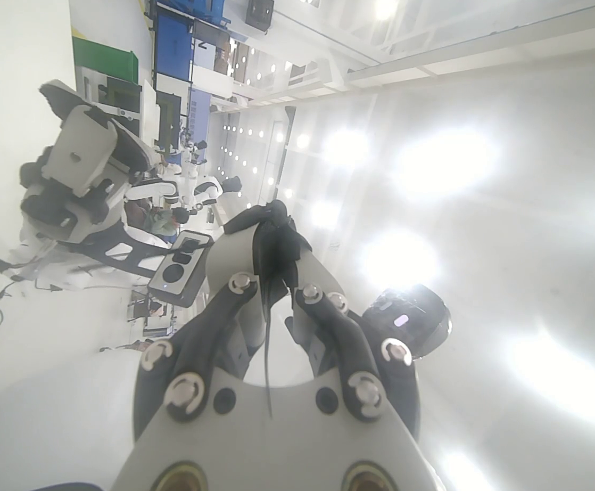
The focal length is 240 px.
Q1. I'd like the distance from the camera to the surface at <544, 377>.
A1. roughly 172 cm

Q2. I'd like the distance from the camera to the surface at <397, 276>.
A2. roughly 272 cm

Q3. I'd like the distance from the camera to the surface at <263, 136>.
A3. roughly 616 cm

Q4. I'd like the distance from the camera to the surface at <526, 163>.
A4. roughly 196 cm

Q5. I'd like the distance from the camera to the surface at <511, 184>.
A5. roughly 204 cm

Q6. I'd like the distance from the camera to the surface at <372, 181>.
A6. roughly 320 cm

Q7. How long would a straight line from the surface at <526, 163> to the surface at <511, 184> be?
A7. roughly 17 cm

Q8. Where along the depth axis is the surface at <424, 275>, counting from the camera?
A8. roughly 257 cm

